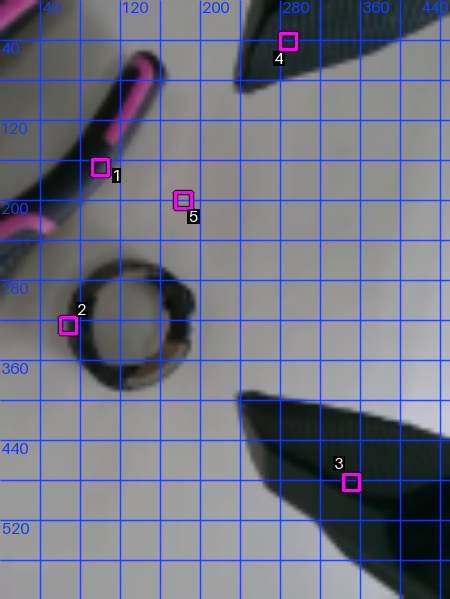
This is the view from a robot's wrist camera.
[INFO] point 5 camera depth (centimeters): 15.3
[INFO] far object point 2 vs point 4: point 2
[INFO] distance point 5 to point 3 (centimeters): 11.2
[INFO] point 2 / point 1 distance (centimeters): 5.0
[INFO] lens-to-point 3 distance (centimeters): 6.2
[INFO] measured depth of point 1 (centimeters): 12.5
